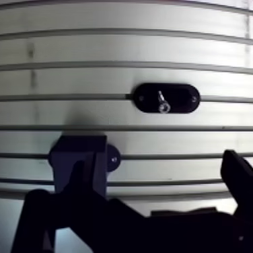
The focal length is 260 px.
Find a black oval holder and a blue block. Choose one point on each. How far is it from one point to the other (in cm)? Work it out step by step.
Black oval holder: pixel (185, 98), depth ≈ 38.2 cm
Blue block: pixel (71, 147), depth ≈ 36.0 cm
Difference across the image ≈ 18.3 cm
Depth difference = 38.2 − 36.0 = 2.2 cm
Total distance = √(difference across the image² + depth difference²) = √(18.3² + 2.2²) = 18.4 cm
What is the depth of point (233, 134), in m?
0.41
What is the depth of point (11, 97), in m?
0.40
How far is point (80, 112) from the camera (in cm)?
40.1
